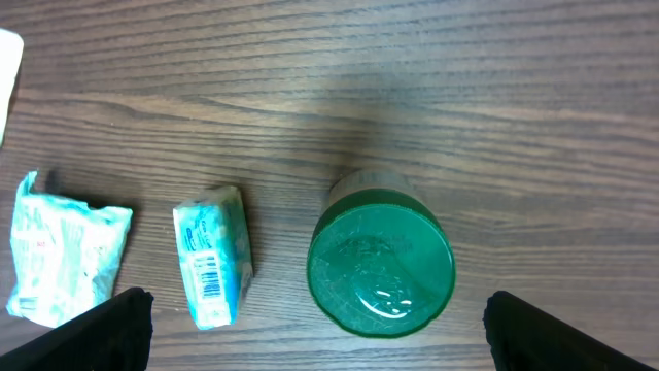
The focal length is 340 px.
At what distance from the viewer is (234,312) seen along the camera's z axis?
19.8 cm

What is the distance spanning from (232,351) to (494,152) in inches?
9.54

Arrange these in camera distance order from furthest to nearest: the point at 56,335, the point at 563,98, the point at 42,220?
the point at 42,220 → the point at 563,98 → the point at 56,335

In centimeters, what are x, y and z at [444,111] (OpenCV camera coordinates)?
(7.3, -4.5, 20.8)

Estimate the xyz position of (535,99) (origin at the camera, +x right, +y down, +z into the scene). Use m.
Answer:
(0.127, -0.051, 0.201)

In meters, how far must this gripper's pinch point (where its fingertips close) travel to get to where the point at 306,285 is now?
0.152

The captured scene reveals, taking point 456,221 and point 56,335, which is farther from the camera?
point 456,221

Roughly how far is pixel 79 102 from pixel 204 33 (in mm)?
103

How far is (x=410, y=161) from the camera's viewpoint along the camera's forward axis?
217 millimetres

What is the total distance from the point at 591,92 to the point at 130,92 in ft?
0.960

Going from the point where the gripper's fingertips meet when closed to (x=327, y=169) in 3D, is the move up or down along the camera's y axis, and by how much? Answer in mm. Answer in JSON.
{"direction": "up", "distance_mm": 44}

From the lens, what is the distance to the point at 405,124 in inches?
8.34

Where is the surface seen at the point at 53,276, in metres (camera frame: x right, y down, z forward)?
(-0.196, 0.066, 0.236)

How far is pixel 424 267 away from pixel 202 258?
12.3cm

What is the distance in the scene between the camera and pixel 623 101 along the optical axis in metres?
0.197

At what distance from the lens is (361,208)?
135 millimetres

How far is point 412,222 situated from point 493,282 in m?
0.137

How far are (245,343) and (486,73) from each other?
0.840ft

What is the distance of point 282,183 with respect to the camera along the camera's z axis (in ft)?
0.749

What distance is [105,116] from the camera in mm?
230

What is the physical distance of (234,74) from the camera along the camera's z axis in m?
0.215

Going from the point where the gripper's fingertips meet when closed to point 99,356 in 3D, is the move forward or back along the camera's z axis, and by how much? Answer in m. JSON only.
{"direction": "back", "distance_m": 0.021}

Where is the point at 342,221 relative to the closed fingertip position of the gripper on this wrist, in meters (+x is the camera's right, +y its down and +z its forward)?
(0.007, -0.020, 0.043)

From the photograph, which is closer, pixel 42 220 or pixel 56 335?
pixel 56 335

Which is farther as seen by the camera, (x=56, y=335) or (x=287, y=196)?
(x=287, y=196)

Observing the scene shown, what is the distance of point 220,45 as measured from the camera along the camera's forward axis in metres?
0.212

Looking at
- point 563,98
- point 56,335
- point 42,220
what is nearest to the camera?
point 56,335
